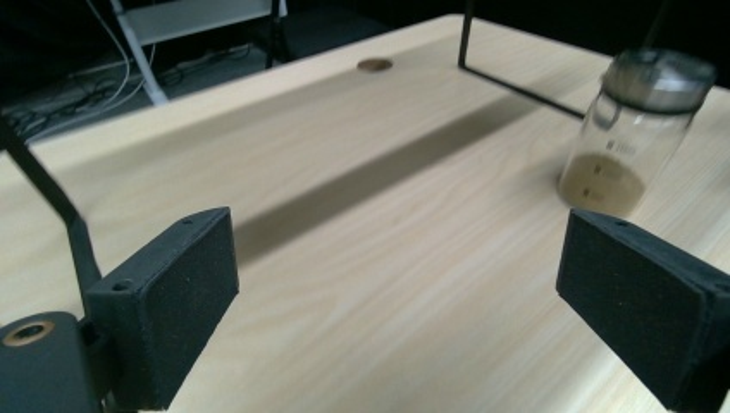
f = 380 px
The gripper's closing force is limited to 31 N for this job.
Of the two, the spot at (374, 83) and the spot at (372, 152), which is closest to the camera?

the spot at (372, 152)

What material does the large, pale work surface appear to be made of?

Wood or wood laminate

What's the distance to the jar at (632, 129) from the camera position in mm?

approx. 241 millimetres

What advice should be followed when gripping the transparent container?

Grip gently and keep it upright

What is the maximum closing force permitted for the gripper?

31 N

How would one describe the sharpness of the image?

The image is somewhat blurry, with soft detail across much of the scene.

